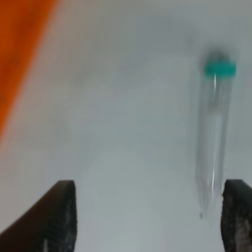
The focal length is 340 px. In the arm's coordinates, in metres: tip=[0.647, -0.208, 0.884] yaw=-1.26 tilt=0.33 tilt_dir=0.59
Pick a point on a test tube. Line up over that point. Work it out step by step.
Test tube: pixel (213, 133)
Going straight down, the gripper lands at: (151, 141)
Error right in the picture ≈ 0.045 m
Error up in the picture ≈ 0.007 m
Picture right, in the arm's axes = (cos(yaw), sin(yaw)) = (cos(-1.26), sin(-1.26)) = (0.306, -0.952)
Picture up, in the arm's axes = (-sin(yaw), cos(yaw)) = (0.952, 0.306)
Move = error right × picture right + error up × picture up = 0.045 × (0.306, -0.952) + 0.007 × (0.952, 0.306) = (0.020, -0.041) m
New position = tip + move = (0.647, -0.208) + (0.020, -0.041) = (0.667, -0.249) m
Length of the move = √(0.020² + (-0.041)²) = 0.046 m
Lined up already (within 0.02 m)? 0.046 ≥ 0.02, so no
